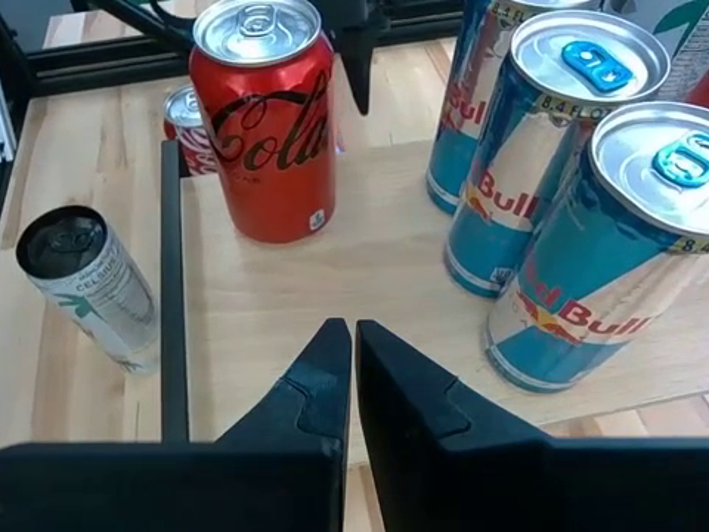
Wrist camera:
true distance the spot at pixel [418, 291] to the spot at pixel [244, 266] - 10.2 cm
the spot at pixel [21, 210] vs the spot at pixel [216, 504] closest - the spot at pixel [216, 504]
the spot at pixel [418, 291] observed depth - 27.4 cm
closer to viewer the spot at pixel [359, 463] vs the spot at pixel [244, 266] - the spot at pixel [359, 463]
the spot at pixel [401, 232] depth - 29.4 cm
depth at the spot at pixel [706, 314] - 27.1 cm
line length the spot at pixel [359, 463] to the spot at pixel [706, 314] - 20.3 cm
